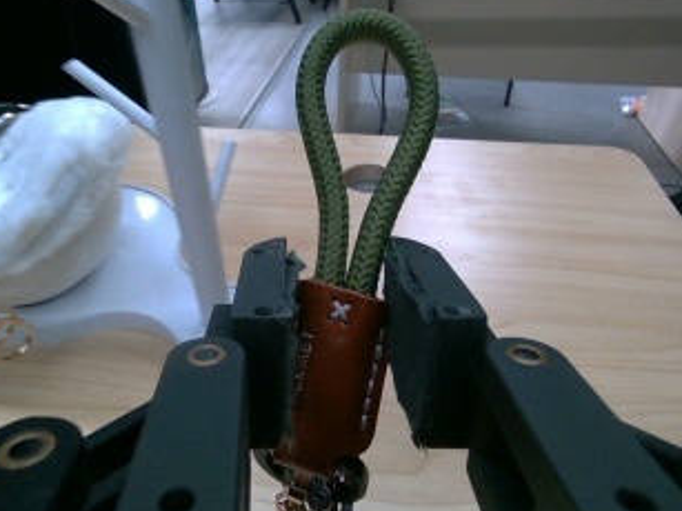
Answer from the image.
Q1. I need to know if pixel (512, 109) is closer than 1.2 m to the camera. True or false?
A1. False

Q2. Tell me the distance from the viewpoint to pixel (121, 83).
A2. 1.38 m, roughly.

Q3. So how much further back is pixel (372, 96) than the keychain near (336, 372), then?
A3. The gap is 1.95 m.

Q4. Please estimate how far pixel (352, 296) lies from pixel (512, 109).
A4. 2.13 m

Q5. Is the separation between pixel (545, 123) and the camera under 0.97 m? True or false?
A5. False

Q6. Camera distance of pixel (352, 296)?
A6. Roughly 0.09 m from the viewpoint.

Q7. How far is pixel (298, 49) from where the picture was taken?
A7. About 2.60 m.

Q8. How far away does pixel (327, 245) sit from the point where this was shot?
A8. 0.09 m or so.

